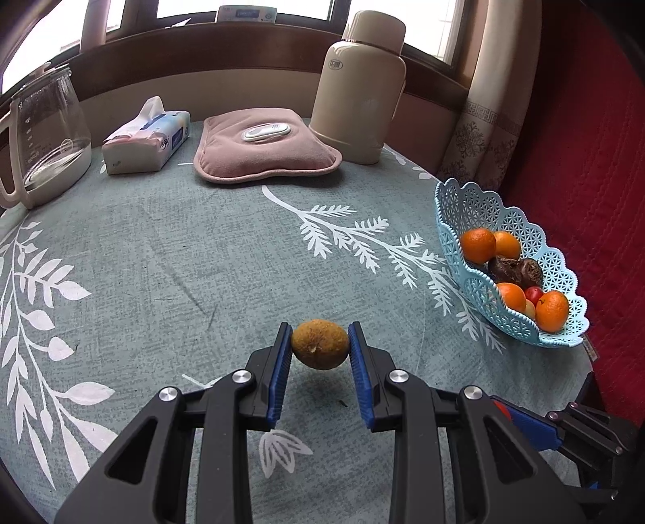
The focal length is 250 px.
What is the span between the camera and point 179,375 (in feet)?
0.366

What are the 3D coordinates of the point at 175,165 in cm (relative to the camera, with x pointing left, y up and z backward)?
(18.2, 12.8, -25.7)

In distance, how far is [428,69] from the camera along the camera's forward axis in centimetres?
53.2

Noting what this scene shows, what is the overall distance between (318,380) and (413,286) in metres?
0.108

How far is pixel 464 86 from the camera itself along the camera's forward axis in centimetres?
61.5

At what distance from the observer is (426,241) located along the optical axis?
23.8 cm

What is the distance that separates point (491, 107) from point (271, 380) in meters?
0.970

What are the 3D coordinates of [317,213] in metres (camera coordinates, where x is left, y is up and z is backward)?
(0.002, 0.049, -0.227)

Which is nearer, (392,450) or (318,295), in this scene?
(392,450)

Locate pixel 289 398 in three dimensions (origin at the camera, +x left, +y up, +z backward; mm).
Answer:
(16, -70, -118)

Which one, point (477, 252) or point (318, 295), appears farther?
point (477, 252)

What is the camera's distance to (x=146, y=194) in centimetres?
20.4

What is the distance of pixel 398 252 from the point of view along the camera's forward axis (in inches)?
8.54

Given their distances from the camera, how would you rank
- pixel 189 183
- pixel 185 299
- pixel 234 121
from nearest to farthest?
pixel 185 299, pixel 189 183, pixel 234 121

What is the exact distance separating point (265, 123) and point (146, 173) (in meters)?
0.166

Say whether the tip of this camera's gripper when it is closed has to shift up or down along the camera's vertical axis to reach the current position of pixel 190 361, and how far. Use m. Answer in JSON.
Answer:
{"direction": "down", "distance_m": 0.019}

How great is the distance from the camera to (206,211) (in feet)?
0.662

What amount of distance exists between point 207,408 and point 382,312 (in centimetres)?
13.3

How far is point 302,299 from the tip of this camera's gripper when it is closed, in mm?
37

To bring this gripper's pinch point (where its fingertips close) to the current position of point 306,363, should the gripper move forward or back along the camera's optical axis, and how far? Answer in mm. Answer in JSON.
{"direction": "back", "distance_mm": 18}

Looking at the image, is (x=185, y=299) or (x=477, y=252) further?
(x=477, y=252)

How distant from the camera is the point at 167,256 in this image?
6.41 inches

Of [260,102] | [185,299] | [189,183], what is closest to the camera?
[185,299]

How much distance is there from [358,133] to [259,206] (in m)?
0.203

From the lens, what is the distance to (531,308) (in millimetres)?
166

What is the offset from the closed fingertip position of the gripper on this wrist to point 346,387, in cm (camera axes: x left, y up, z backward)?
(-1.5, -3.3, 0.2)

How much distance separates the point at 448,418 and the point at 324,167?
262mm
